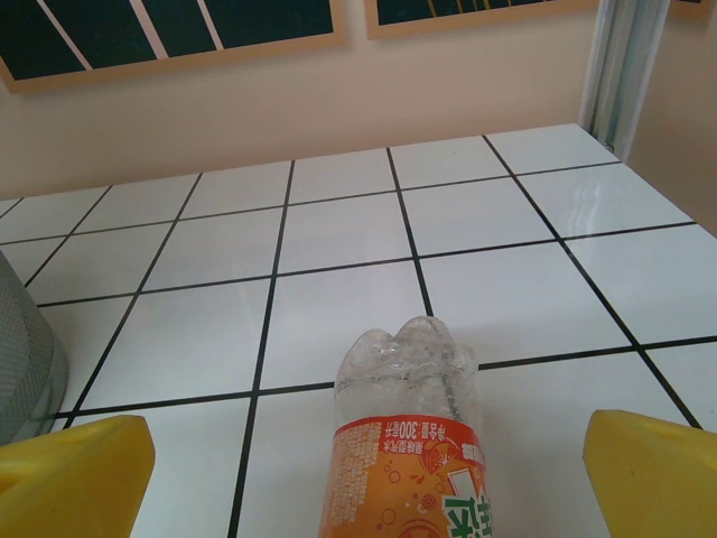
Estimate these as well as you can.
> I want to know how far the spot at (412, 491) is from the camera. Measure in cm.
12.8 cm
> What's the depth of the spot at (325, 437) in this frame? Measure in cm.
20.8 cm
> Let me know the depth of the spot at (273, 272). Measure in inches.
12.4 in
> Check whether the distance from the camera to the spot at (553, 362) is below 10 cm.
No
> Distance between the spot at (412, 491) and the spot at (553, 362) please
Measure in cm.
13.0 cm
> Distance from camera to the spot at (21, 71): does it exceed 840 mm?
No
